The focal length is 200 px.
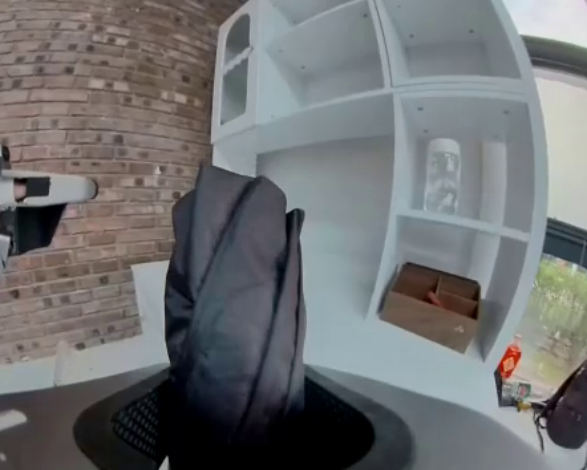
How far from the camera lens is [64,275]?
1.423 feet

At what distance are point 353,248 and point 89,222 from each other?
3.266 feet

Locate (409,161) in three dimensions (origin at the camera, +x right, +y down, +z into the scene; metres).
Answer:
(0.257, -0.164, 0.431)

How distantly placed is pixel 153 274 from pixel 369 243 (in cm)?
74.1

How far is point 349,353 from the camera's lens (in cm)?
31.2

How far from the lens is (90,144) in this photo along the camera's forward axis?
0.485 meters

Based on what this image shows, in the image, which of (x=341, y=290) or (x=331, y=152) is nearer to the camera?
(x=341, y=290)

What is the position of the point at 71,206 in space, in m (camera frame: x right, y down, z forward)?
(-0.771, -0.143, 0.451)

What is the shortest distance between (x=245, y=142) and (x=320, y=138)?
0.972 ft

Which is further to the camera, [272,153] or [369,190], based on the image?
[272,153]

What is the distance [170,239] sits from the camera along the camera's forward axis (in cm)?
79.2

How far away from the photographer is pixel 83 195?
0.429 feet

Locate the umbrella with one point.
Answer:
[233, 292]

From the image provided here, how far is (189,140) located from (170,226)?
408 mm

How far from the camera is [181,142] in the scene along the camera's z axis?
30.77 inches

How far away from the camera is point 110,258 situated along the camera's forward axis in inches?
23.07

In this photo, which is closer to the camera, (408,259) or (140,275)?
(140,275)

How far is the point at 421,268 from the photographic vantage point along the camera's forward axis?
1.520 ft
